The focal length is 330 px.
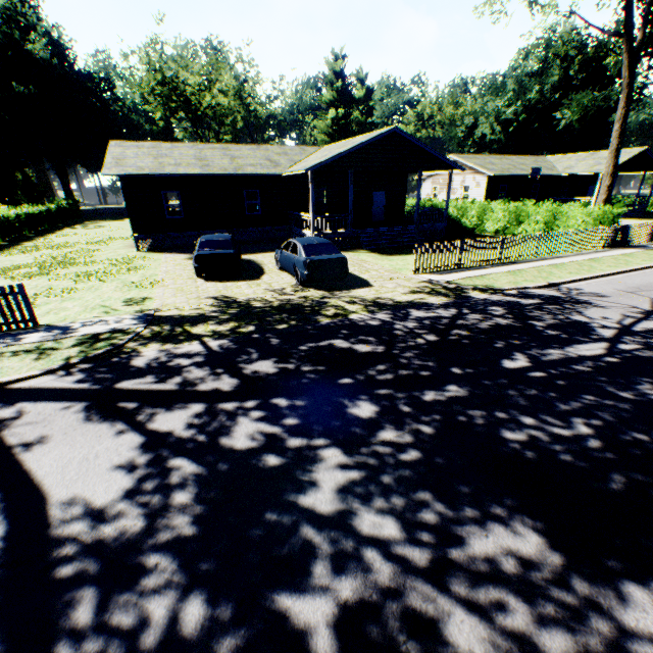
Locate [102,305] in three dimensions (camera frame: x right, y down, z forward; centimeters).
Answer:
(-765, -71, 1116)

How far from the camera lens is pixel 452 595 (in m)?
3.08

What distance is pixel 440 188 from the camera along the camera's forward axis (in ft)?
130

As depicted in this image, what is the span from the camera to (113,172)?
58.7 ft

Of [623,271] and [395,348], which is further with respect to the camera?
[623,271]

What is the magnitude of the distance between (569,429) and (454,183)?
38680mm

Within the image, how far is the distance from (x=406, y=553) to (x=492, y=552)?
90 cm

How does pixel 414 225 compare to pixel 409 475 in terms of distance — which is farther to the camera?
pixel 414 225

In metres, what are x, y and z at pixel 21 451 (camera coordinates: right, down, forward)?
(-4.56, 1.87, 4.89)

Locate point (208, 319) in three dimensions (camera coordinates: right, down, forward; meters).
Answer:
(-3.45, -0.19, 9.55)

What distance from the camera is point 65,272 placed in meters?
15.8

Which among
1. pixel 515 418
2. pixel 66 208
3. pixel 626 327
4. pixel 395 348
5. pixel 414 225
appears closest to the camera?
pixel 515 418

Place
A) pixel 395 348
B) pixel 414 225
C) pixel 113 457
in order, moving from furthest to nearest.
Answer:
pixel 414 225
pixel 395 348
pixel 113 457

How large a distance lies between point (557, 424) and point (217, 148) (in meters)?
26.3

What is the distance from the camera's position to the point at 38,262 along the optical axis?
17859 millimetres

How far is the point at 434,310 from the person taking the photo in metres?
10.0

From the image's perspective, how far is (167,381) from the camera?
21.7ft

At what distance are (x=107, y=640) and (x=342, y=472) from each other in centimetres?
274

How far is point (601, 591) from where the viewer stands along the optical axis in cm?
309

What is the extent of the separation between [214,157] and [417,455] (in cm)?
2361

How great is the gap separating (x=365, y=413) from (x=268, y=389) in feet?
6.35

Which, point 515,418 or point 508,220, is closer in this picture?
point 515,418

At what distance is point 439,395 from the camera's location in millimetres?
6012
